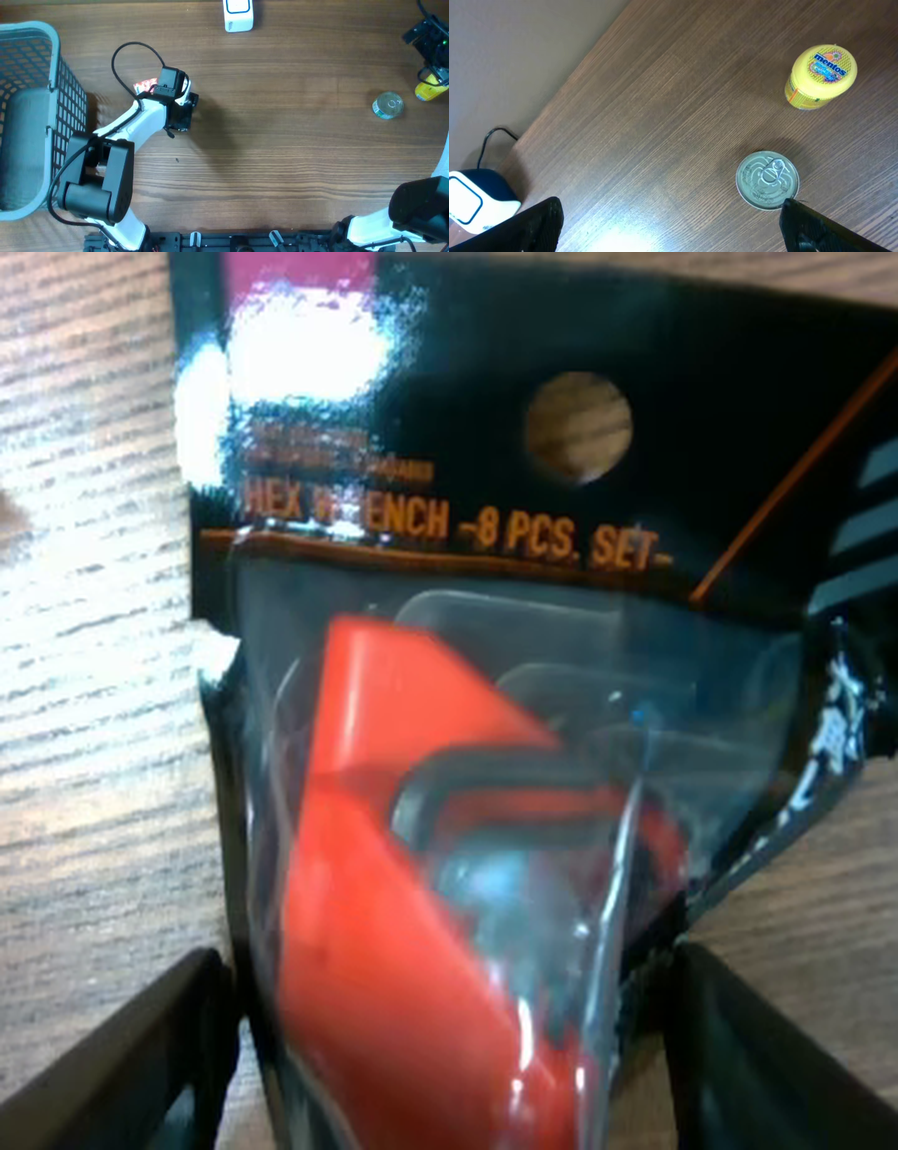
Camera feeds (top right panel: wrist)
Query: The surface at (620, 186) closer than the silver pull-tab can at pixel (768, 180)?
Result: No.
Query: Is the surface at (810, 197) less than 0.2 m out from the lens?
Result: No.
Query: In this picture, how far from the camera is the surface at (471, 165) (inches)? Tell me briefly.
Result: The surface at (471, 165) lies at roughly 19 in from the camera.
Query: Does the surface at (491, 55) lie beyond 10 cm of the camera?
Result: Yes.
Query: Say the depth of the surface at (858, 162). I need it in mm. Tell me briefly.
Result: The distance from the camera to the surface at (858, 162) is 285 mm.
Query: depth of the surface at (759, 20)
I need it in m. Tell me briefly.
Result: The z-distance from the camera to the surface at (759, 20) is 0.35 m.
